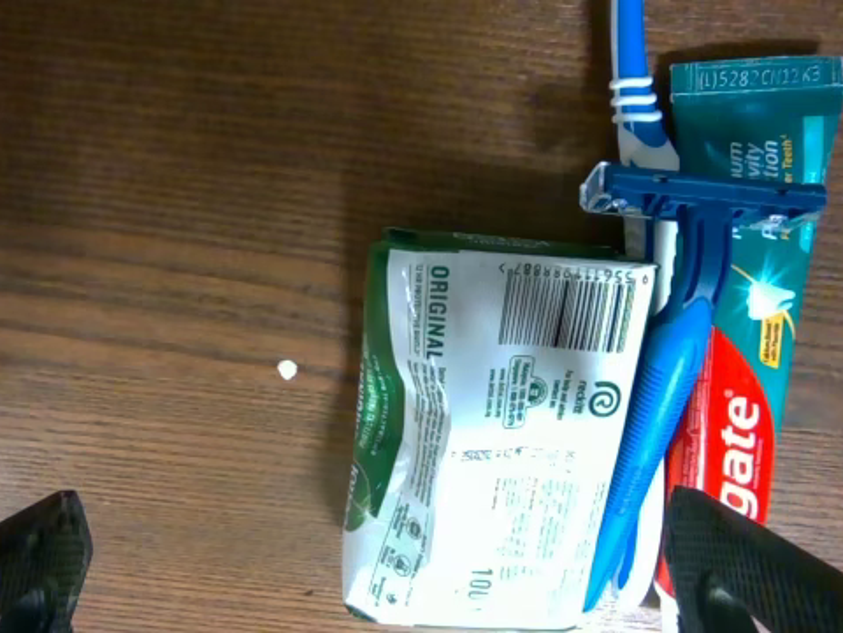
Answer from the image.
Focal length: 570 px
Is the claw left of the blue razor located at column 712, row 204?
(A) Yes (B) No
A
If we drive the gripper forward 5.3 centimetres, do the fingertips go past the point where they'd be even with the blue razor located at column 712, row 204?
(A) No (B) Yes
B
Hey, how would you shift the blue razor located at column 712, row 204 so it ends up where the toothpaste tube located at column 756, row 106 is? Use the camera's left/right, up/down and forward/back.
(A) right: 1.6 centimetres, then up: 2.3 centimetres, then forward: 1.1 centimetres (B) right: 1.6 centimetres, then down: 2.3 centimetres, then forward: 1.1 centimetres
A
